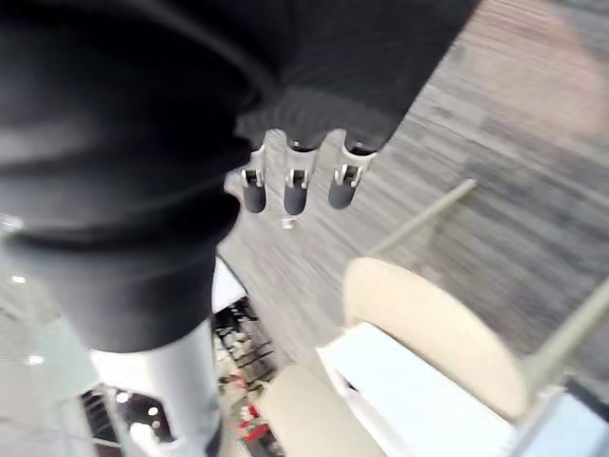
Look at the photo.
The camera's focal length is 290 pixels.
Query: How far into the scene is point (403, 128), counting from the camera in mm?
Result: 888
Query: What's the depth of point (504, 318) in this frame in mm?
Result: 951
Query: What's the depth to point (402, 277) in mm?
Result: 543
